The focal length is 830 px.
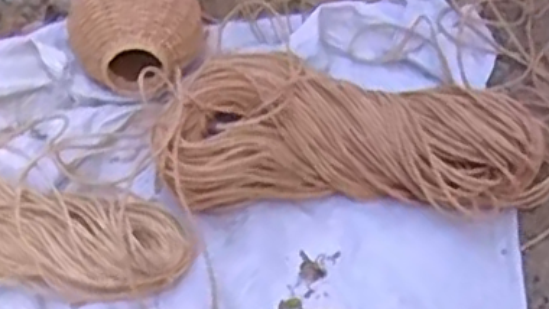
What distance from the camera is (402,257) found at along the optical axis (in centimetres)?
101.3

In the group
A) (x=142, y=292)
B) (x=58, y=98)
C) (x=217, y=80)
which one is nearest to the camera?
(x=142, y=292)

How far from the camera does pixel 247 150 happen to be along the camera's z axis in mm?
1029

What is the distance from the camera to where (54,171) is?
107.7cm

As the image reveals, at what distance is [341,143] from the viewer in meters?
1.035

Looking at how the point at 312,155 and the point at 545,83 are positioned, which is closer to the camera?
the point at 312,155

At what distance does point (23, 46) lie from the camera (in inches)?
48.17

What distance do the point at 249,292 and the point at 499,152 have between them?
348 mm

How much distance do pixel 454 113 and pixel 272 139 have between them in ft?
0.757

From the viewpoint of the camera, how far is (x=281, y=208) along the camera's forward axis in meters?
1.065

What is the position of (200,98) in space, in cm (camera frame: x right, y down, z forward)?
(-9.6, -7.3, 108.7)

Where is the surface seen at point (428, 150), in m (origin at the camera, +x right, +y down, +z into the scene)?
(0.187, -0.004, 0.993)

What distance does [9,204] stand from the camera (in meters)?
1.044

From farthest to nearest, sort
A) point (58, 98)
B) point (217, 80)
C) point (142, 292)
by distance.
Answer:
point (58, 98), point (217, 80), point (142, 292)

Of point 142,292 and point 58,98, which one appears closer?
point 142,292

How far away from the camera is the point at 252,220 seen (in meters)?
1.060

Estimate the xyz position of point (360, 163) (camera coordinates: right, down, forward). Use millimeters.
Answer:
(108, 12, 1031)

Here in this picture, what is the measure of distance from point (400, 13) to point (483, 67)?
0.154 metres

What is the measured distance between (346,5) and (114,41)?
1.185 feet

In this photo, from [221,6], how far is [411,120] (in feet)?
1.512

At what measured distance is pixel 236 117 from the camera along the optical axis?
110.9cm

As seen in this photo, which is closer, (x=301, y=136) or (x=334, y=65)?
(x=301, y=136)

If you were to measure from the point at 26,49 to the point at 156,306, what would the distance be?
0.464 meters
